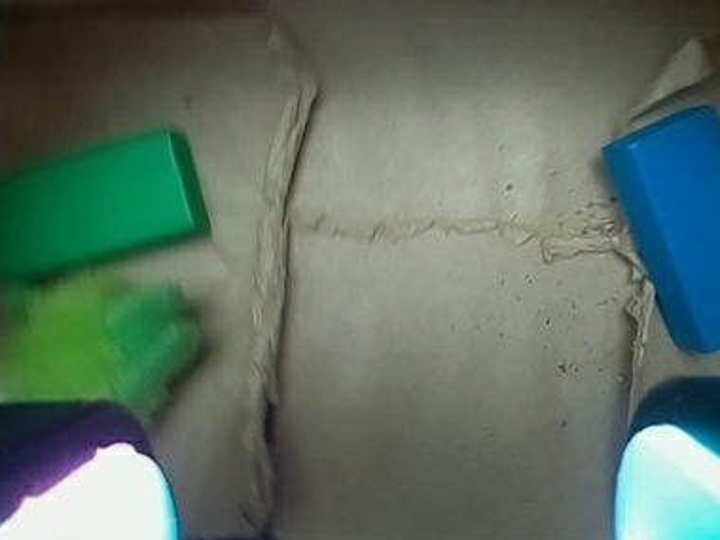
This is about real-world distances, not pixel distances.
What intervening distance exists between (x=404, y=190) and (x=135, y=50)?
9.1 cm

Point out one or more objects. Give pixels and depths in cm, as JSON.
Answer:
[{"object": "green rectangular block", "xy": [86, 207], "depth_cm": 17.7}, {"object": "yellow-green toy", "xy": [101, 343], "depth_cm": 16.2}, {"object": "blue block", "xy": [690, 230], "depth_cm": 16.2}]

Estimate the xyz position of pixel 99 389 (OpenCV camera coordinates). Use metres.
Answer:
(-0.067, 0.031, 0.161)

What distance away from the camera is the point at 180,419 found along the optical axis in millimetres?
183

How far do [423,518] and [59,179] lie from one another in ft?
0.470

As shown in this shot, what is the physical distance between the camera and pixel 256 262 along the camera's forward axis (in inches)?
7.28

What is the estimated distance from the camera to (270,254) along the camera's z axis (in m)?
0.184

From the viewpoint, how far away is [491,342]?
18.6cm

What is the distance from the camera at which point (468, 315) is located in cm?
18.6

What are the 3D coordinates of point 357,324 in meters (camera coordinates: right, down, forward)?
(-0.001, 0.016, 0.187)

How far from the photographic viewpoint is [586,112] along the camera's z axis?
17.8 centimetres

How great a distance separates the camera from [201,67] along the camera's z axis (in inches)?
7.22

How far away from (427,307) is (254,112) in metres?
0.077

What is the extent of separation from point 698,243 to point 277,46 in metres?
0.131

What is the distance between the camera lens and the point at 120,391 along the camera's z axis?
16.2 centimetres
